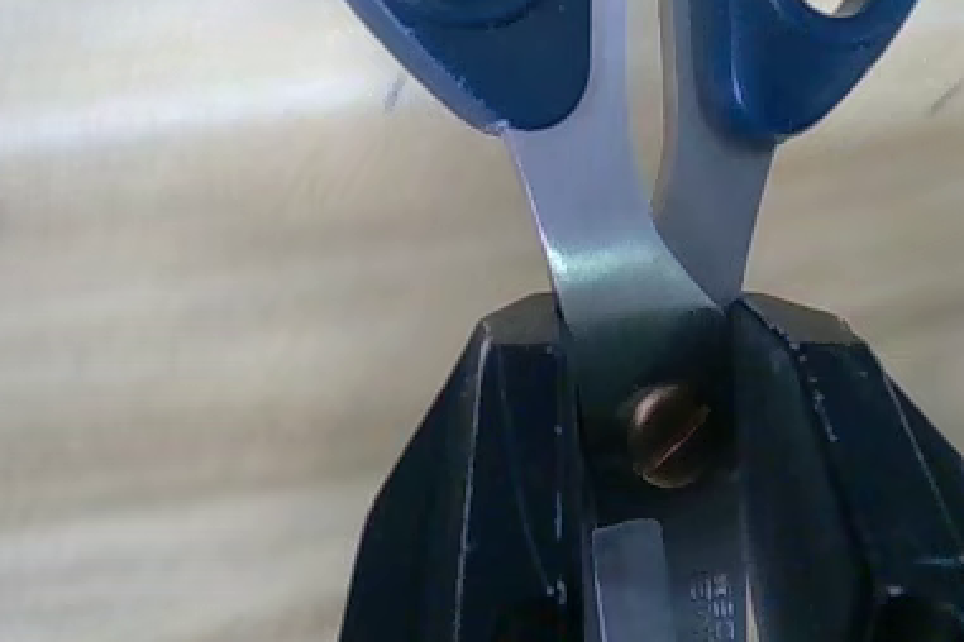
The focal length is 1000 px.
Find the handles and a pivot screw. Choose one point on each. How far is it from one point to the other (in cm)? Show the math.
Handles: at (517, 64), depth ≈ 8.4 cm
Pivot screw: at (664, 433), depth ≈ 9.3 cm
Gap in the image plane ≈ 3.6 cm
Depth gap = 9.3 - 8.4 = 0.9 cm
Distance = √(gap in the image plane² + depth gap²) = √(3.6² + 0.9²) = 3.7 cm
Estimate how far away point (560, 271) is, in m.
0.09
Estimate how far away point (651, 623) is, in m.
0.10
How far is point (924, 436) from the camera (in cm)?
7.6
